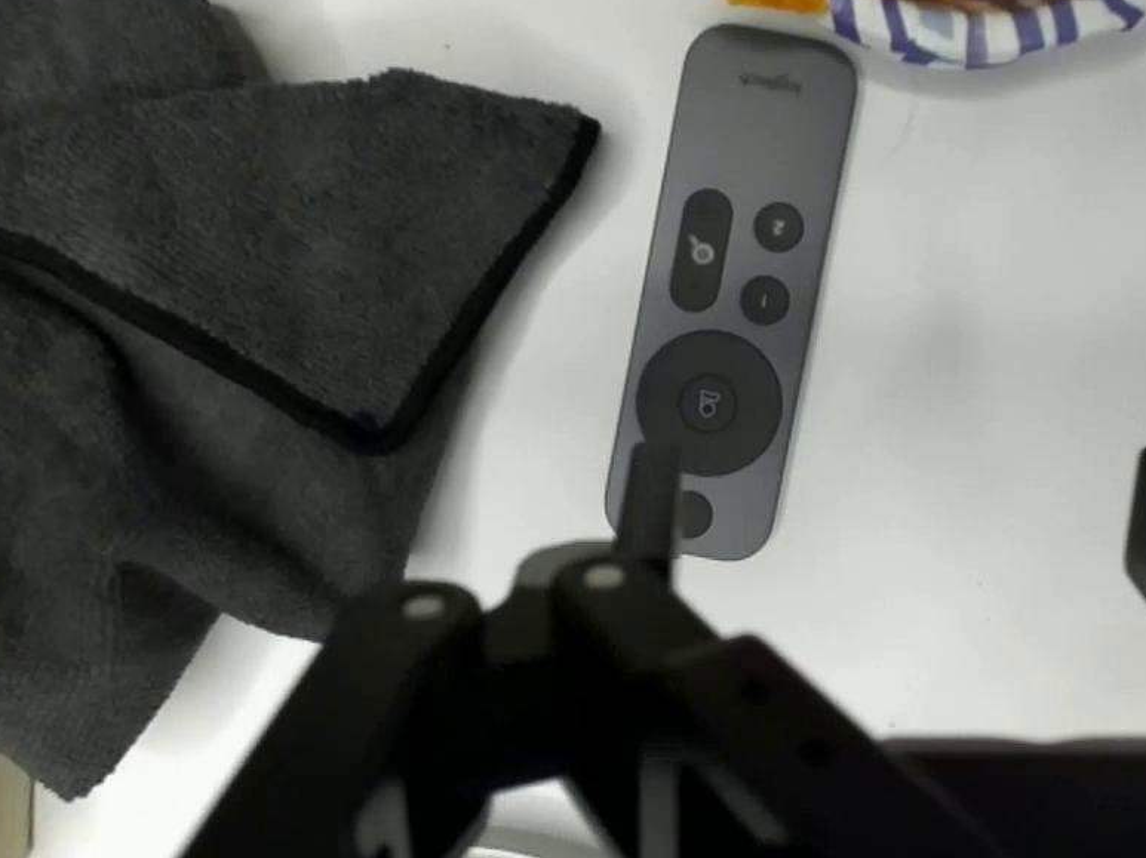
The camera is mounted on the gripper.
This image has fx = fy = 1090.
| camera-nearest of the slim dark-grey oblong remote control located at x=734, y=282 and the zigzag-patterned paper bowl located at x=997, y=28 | The zigzag-patterned paper bowl |
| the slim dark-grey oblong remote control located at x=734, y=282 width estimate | 4.7 centimeters |
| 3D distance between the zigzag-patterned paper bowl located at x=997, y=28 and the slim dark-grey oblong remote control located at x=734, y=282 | 9.1 centimeters |
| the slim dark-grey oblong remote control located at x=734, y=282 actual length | 14.2 centimeters |
